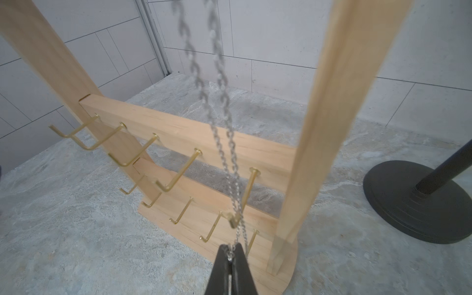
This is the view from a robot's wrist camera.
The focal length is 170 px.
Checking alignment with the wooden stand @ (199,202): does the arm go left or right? left
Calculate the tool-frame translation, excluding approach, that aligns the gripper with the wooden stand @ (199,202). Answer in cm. left 3.5 / down 4.1
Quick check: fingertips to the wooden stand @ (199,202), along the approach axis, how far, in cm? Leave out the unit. 8.6
